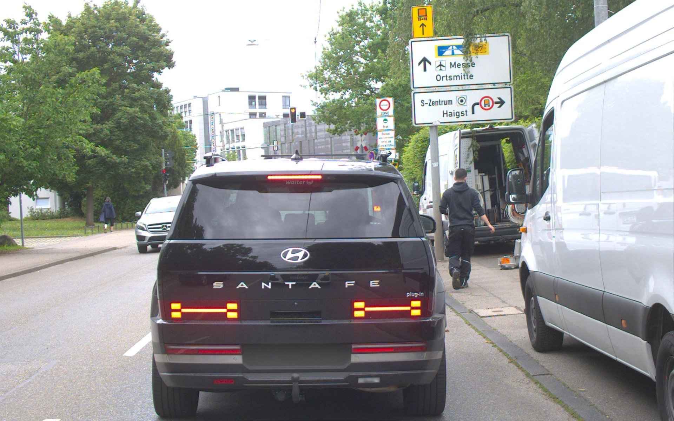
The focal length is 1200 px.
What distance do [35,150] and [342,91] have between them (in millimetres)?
28499

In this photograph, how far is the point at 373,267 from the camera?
7044 millimetres

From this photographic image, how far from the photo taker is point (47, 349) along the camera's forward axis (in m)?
12.0

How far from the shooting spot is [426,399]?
301 inches

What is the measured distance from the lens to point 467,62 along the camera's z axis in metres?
23.8

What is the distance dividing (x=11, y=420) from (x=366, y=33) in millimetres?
57082

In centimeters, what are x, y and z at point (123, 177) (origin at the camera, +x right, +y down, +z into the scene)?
(-1092, -147, 6203)

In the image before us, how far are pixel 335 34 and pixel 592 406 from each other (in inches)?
2248

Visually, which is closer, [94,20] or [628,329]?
[628,329]

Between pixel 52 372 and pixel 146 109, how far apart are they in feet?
162

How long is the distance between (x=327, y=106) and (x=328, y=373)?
5918cm

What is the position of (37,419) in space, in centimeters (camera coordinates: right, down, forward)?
(-200, 142, 807)

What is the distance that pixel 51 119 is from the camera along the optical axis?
1443 inches

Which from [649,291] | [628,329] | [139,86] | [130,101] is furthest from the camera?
[139,86]

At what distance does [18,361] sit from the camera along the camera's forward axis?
11.0 m

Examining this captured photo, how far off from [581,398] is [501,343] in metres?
3.07

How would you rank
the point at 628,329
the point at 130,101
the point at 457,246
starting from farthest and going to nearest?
the point at 130,101 > the point at 457,246 > the point at 628,329

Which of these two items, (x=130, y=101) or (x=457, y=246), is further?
(x=130, y=101)

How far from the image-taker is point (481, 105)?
78.0ft

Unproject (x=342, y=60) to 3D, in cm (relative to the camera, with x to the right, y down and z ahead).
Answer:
(41, -764, 6363)

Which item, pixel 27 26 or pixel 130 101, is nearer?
pixel 27 26

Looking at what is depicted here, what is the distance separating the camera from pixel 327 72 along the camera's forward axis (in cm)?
6308

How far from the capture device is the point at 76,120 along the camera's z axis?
3682 cm
